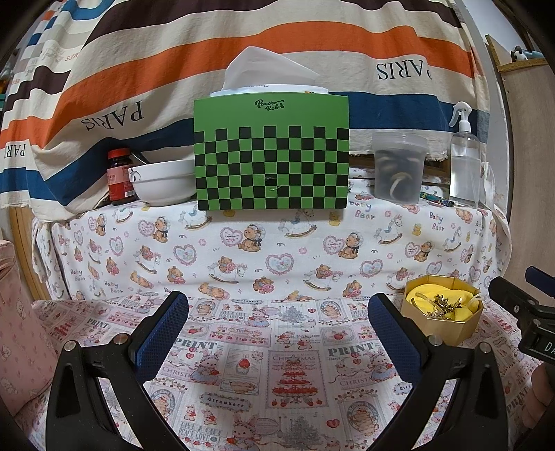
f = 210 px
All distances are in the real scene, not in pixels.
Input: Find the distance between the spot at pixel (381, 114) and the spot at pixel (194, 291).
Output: Around 431 mm.
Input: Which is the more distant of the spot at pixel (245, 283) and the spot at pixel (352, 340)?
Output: The more distant is the spot at pixel (245, 283).
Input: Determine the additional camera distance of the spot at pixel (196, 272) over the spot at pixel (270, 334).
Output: I'd say 52 mm.
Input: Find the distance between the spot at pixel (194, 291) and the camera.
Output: Around 302 mm.
